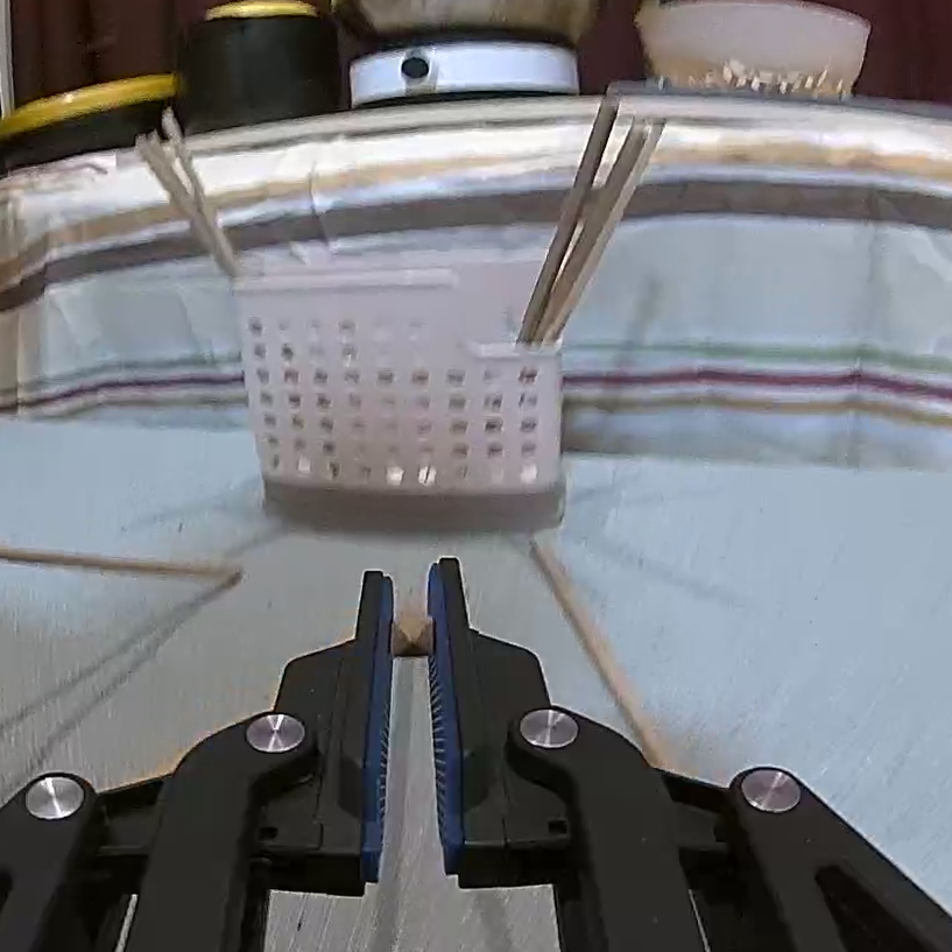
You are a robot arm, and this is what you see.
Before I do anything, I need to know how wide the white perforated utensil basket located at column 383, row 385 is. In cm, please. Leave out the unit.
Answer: 18.3
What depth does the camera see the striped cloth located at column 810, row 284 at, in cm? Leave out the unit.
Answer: 47.3
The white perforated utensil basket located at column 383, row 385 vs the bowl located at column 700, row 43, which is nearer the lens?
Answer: white perforated utensil basket
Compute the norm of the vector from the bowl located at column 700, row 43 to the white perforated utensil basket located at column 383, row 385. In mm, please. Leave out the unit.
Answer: 432
